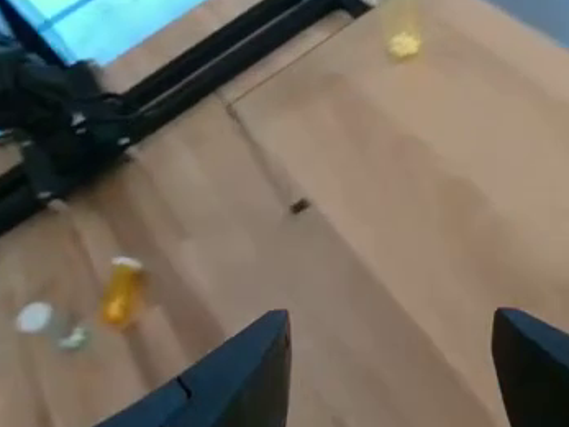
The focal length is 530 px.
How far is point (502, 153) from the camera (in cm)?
31.9
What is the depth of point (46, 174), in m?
0.604
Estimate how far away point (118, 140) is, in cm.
60.7
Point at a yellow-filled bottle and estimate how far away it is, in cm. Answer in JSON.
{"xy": [127, 278], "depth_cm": 51.8}
